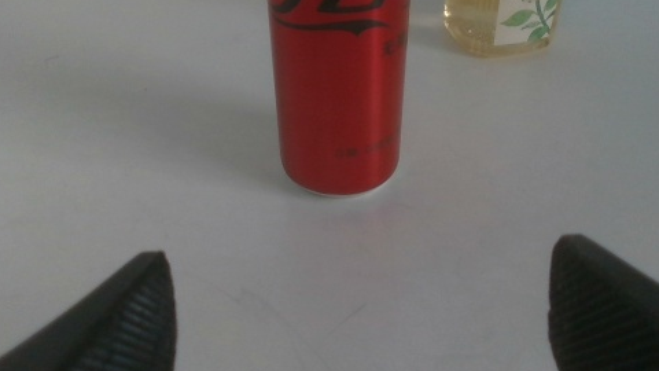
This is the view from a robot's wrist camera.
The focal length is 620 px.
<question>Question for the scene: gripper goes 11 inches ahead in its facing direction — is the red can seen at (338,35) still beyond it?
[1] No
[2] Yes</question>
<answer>1</answer>
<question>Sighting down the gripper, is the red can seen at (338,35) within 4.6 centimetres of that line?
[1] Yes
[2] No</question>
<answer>1</answer>
